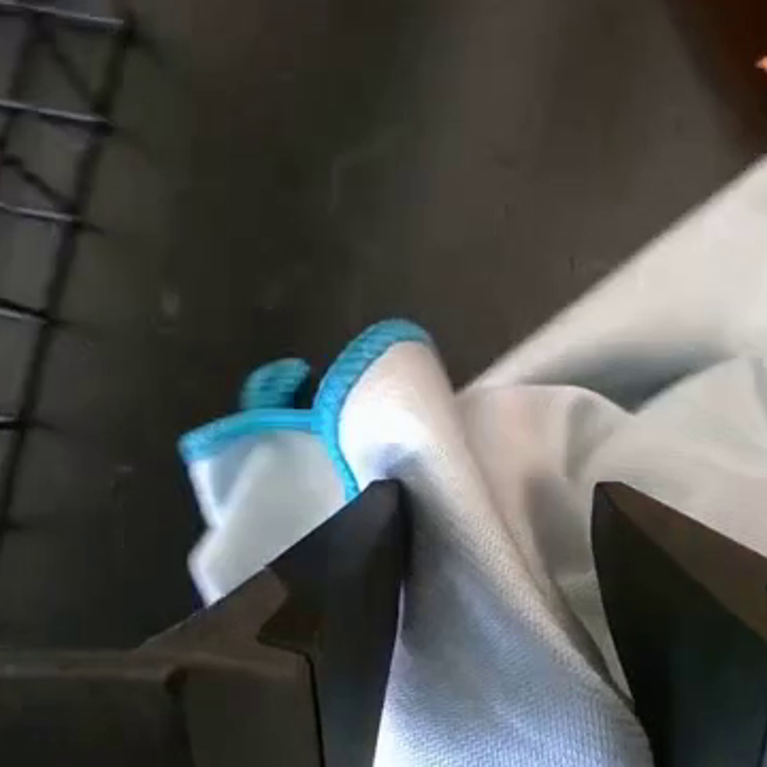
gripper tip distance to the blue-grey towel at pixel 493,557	8 millimetres
